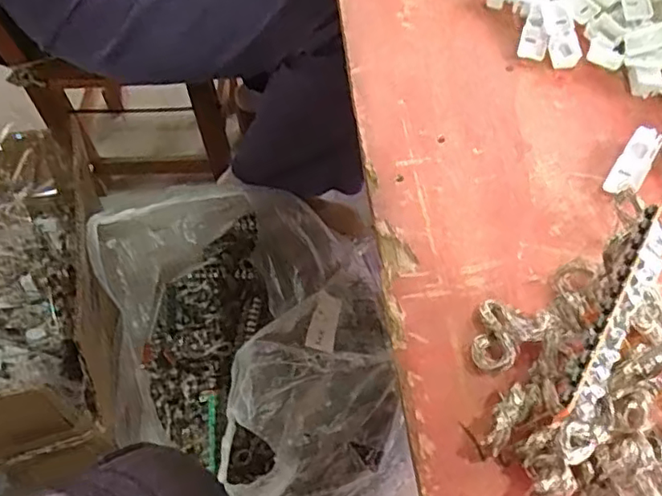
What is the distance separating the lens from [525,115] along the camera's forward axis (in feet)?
1.47

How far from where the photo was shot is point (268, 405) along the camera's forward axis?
1.971ft

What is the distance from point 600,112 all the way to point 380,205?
184mm

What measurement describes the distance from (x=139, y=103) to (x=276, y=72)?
317mm

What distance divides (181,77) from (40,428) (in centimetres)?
55.2

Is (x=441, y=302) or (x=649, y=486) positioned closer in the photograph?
(x=649, y=486)

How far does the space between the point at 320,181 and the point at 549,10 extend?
518mm

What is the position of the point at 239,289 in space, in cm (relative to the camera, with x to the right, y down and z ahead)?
(-13.2, 6.1, 88.7)

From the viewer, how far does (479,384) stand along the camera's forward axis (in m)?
0.32

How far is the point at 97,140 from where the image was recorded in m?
1.28

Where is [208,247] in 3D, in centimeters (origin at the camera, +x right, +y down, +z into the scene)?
(-17.7, 0.1, 89.0)

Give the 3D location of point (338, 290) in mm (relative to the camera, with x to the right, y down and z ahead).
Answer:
(9, 52, 743)

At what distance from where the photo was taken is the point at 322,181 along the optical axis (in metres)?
0.98

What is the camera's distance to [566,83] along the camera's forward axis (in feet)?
1.55

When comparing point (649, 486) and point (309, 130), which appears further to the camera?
point (309, 130)

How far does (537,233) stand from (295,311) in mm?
369

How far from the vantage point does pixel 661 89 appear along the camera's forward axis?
452 millimetres

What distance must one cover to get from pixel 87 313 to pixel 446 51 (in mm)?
562

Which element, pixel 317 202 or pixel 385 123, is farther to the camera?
pixel 317 202

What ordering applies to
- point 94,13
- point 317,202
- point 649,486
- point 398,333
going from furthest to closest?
point 317,202, point 94,13, point 398,333, point 649,486

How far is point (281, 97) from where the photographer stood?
89.1 centimetres

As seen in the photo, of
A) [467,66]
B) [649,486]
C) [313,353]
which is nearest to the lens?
[649,486]

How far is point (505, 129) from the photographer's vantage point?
1.441 ft
